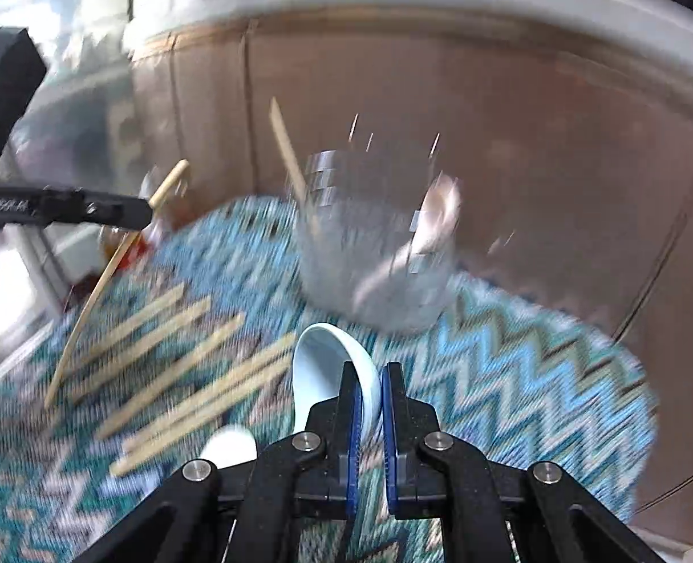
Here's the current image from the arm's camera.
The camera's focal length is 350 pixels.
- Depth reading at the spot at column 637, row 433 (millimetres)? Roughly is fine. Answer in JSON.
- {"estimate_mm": 204}
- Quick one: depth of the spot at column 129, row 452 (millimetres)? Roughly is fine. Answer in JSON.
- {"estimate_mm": 224}
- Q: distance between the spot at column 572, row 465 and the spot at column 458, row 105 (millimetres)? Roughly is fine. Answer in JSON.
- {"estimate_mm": 325}
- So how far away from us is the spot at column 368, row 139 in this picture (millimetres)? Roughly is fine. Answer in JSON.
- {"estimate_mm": 369}
